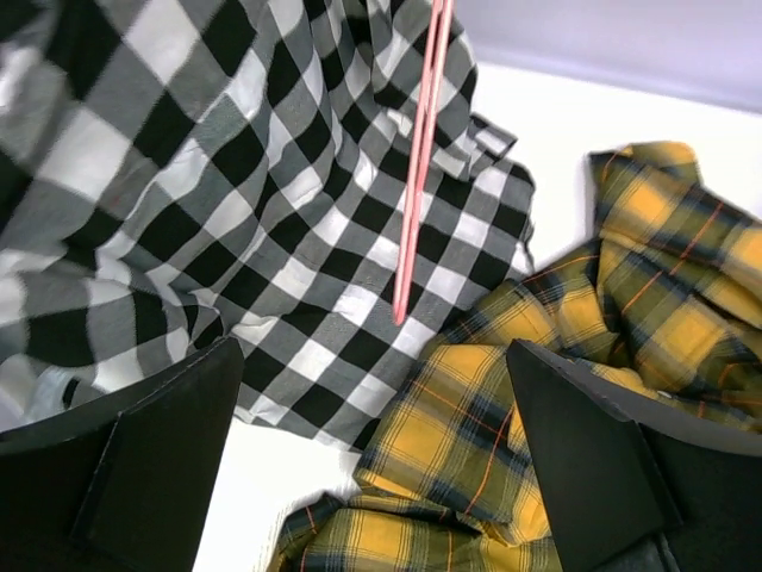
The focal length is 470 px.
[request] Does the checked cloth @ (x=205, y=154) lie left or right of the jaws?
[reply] Looks like left.
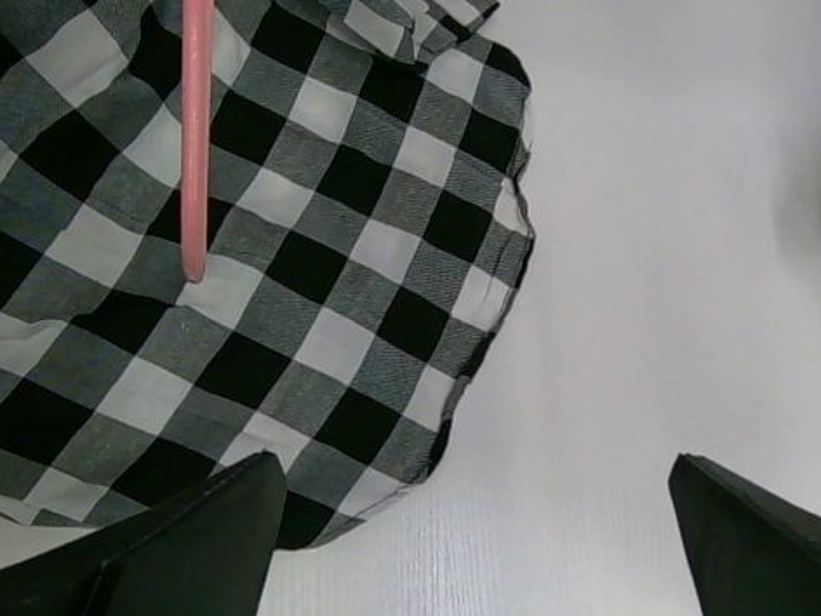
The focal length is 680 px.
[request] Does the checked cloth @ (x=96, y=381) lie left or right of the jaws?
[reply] Looks like left.
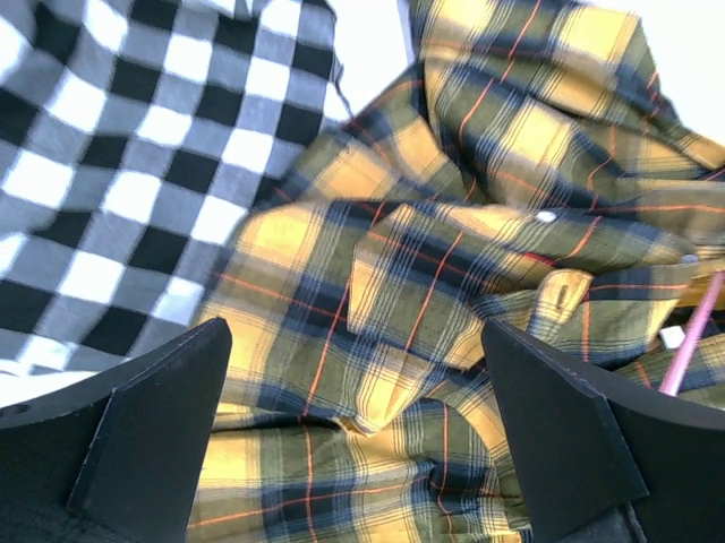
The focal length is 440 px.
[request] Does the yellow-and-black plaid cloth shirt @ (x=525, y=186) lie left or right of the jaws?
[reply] Looks like right.
